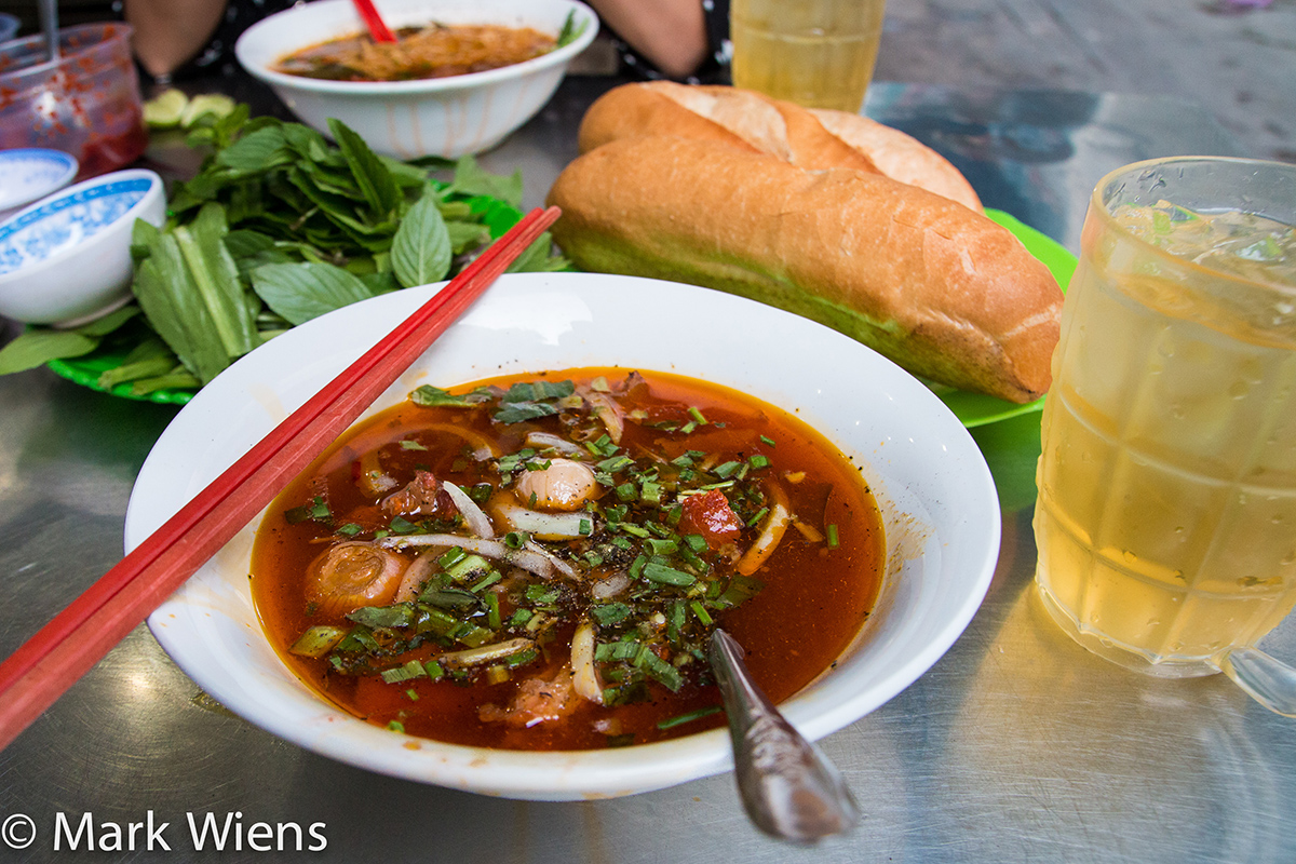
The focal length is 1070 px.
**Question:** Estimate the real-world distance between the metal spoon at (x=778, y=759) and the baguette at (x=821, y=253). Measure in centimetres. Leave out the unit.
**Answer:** 22.4

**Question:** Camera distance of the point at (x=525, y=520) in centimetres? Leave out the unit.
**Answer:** 28.9

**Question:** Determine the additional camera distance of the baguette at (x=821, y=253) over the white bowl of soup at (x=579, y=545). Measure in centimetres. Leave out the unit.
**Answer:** 8.9

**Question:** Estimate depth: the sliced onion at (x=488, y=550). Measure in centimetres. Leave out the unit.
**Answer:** 27.9

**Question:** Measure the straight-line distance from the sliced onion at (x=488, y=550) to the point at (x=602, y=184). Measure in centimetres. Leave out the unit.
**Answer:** 19.6

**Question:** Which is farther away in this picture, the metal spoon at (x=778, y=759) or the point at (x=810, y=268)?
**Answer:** point at (x=810, y=268)

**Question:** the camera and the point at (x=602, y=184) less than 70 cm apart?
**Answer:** Yep

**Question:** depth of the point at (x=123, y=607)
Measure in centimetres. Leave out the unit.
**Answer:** 21.5

